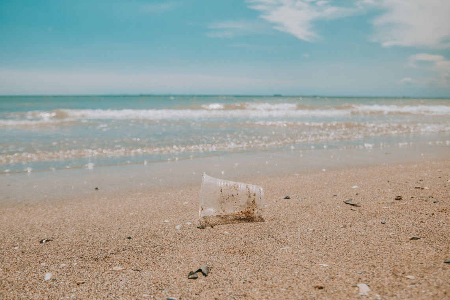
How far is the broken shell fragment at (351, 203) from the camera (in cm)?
59.3
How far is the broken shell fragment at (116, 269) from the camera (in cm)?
43.1
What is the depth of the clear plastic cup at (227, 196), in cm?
54.6
